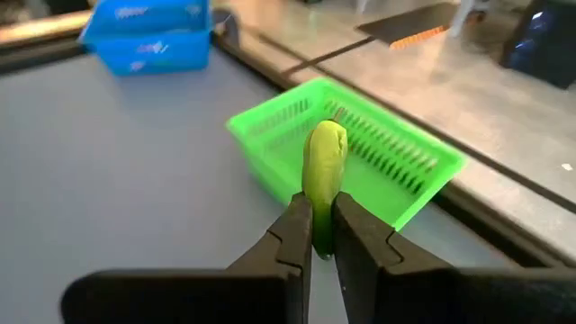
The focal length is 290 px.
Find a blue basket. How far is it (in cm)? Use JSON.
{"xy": [140, 22], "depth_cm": 44.3}
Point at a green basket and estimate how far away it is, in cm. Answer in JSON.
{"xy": [402, 163], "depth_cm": 26.0}
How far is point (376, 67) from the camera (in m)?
2.211
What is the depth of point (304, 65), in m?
2.214
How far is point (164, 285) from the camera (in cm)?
3.4
